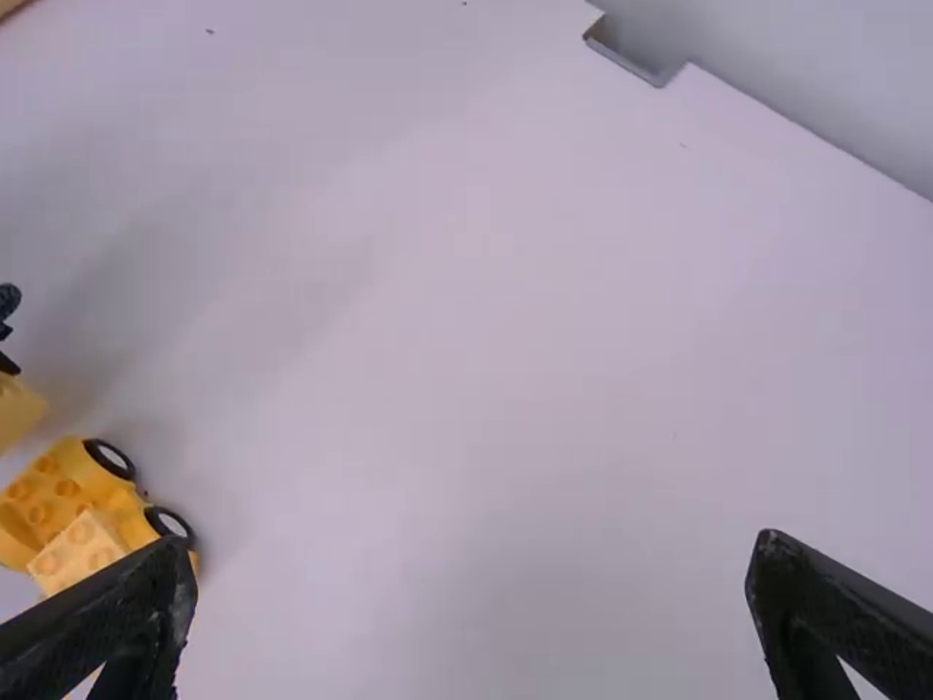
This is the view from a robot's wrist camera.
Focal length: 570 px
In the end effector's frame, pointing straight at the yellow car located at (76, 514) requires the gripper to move down.
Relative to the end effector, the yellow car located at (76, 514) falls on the left.
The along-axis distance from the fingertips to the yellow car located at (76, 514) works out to 13 cm.
